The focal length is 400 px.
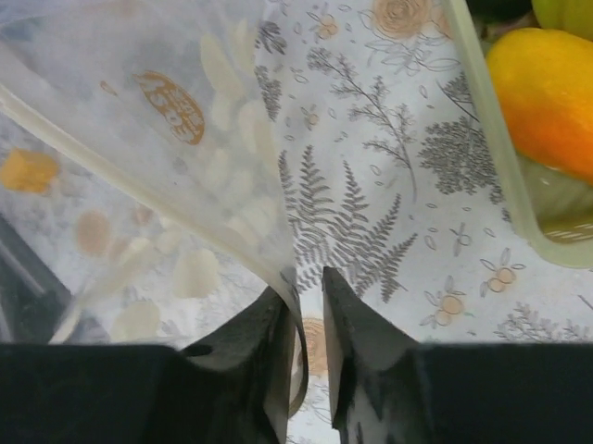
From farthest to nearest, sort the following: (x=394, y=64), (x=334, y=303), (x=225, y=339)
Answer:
1. (x=394, y=64)
2. (x=334, y=303)
3. (x=225, y=339)

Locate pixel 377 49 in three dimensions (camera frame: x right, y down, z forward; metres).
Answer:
(0.056, -0.118, 0.272)

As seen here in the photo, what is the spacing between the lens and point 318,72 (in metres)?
0.287

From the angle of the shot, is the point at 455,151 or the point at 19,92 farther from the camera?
the point at 19,92

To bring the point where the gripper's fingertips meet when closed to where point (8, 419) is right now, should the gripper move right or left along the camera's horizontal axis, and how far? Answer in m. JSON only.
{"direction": "left", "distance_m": 0.027}

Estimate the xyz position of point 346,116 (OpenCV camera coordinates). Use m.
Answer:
(0.035, -0.074, 0.278)

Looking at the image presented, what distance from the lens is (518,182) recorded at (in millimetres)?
164

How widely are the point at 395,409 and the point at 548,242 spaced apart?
151mm

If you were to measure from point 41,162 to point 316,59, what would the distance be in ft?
0.847

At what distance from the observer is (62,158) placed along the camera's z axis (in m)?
0.369

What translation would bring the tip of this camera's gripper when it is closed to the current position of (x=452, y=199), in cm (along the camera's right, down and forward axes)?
(9.4, -3.4, 10.1)

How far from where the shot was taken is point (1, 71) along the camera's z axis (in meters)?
0.395

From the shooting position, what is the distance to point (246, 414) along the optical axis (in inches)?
2.11

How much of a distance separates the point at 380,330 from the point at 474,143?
0.200 m

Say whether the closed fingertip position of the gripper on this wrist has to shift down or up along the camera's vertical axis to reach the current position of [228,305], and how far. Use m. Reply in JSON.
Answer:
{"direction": "down", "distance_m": 0.043}

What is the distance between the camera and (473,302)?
24.3cm

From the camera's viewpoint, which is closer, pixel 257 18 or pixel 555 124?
pixel 555 124

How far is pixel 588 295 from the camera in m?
0.221

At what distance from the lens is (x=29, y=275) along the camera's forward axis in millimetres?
376

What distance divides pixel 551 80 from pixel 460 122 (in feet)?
0.238

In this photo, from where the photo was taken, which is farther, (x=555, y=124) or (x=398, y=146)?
(x=398, y=146)

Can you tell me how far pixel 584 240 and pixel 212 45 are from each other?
286mm

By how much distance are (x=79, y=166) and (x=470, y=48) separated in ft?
1.078

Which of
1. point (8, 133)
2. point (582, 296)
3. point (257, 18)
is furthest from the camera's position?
point (8, 133)

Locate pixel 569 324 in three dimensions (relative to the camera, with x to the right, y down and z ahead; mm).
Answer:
(158, 59, 224)

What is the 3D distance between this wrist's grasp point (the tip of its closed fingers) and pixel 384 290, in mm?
128

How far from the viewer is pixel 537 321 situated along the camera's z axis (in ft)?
0.754
